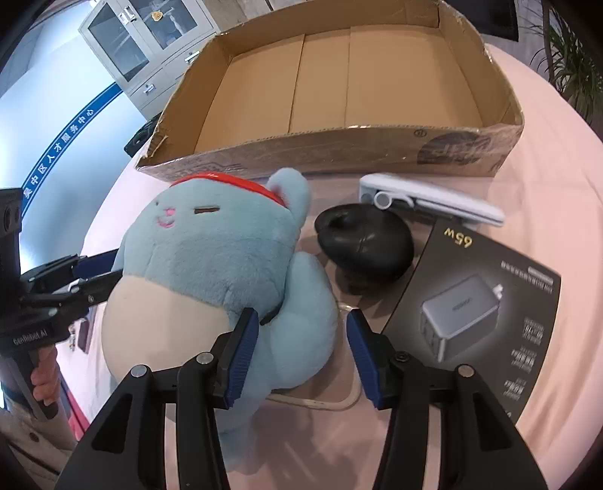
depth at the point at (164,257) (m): 0.107
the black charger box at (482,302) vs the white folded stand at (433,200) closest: black charger box
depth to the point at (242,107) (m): 0.296
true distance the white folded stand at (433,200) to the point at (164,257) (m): 0.169
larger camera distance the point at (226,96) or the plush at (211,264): point at (226,96)
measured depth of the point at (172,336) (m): 0.095
